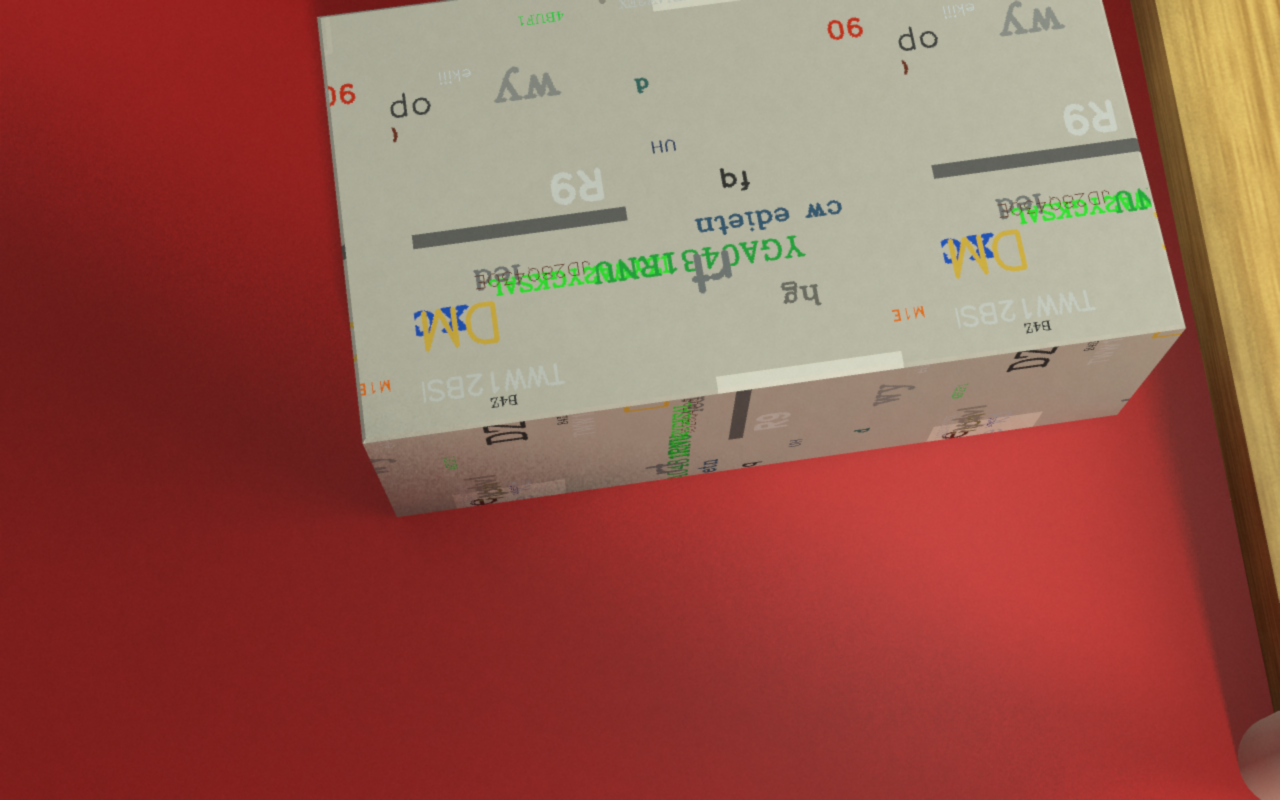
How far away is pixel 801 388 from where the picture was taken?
1.265 feet

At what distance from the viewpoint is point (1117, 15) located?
475mm

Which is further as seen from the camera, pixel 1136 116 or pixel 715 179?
pixel 1136 116

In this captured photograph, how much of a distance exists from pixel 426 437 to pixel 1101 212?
148 mm

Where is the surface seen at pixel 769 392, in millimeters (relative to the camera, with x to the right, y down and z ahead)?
(26, -2, 385)

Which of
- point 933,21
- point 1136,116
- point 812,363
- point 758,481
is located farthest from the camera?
point 1136,116

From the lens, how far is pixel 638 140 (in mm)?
398

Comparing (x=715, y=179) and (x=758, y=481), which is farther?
(x=758, y=481)

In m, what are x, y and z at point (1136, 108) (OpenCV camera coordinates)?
(0.123, -0.072, 0.466)

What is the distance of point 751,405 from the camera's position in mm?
392

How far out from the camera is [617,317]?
38.5cm

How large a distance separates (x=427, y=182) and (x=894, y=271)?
0.099m

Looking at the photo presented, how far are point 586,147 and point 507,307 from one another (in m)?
0.040

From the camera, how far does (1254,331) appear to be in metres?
0.430

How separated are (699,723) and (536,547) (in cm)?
5.5

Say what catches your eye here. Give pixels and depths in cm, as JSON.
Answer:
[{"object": "box", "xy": [730, 233], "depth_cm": 39.1}]

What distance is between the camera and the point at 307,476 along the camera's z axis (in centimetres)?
43.6

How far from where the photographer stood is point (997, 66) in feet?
1.324
